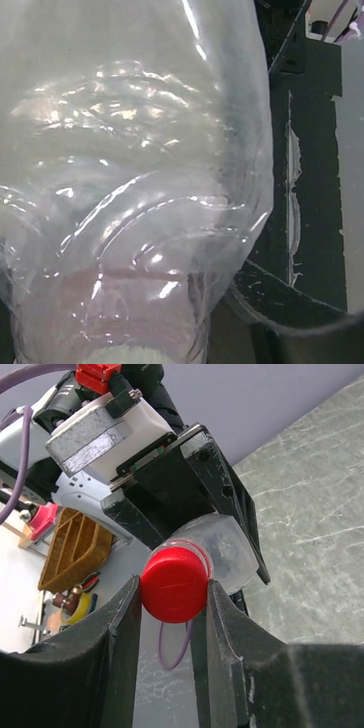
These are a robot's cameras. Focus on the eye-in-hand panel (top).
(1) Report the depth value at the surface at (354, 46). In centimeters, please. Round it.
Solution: ~52 centimeters.
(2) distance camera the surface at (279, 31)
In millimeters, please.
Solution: ~484 millimeters.
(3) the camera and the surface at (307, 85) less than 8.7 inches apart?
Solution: No.
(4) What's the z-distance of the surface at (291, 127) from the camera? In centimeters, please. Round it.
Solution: ~46 centimeters.
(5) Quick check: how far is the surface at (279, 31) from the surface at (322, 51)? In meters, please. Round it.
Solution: ~0.06 meters.
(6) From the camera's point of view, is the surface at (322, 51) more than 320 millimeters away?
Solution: Yes.
